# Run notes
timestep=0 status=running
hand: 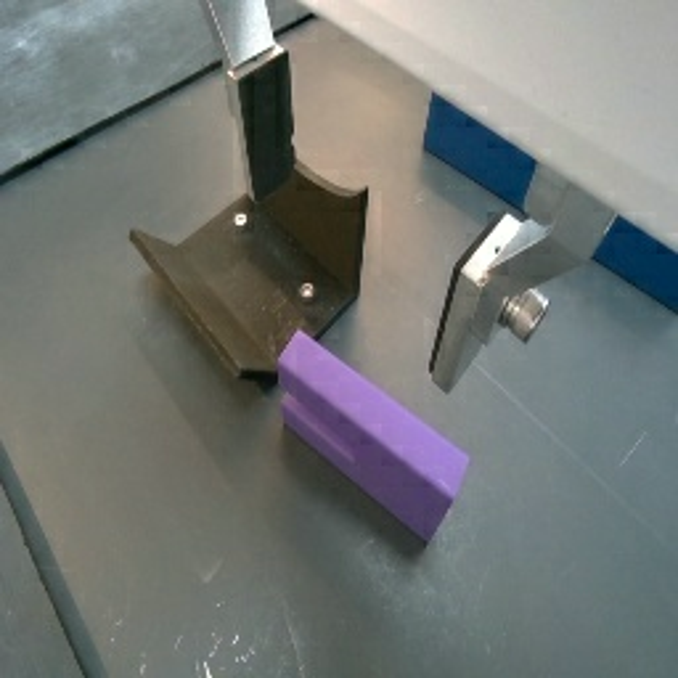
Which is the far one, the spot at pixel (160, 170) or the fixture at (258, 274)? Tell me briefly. The spot at pixel (160, 170).
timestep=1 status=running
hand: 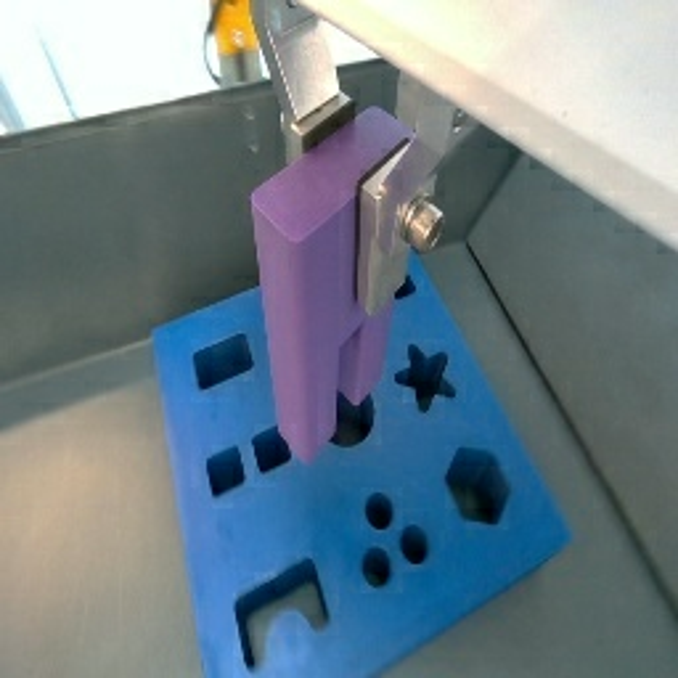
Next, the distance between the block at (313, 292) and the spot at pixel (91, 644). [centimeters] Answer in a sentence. It comes to 26.9 cm.
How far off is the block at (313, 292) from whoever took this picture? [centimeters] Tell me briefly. 12.8 cm, roughly.
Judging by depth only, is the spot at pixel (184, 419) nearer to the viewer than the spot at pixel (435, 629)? nope
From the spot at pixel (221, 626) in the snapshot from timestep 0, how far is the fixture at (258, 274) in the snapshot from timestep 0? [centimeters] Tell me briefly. About 17.3 cm apart.
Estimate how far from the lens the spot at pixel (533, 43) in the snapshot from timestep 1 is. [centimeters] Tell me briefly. 6.5 cm from the camera.
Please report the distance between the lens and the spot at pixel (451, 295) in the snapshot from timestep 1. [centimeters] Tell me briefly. Estimated at 41.6 cm.
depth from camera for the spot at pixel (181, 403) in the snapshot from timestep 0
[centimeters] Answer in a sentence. The depth is 26.2 cm.
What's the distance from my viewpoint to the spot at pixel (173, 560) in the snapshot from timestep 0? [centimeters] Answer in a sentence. The depth is 22.0 cm.
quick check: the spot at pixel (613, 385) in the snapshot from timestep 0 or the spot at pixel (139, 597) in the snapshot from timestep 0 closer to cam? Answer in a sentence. It's the spot at pixel (139, 597) in the snapshot from timestep 0.
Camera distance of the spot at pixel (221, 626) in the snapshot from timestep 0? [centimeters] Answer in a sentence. That's 20.7 cm.
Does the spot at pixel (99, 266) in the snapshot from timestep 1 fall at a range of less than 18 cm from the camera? nope
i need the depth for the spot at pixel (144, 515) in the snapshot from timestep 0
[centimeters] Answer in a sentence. That's 23.1 cm.
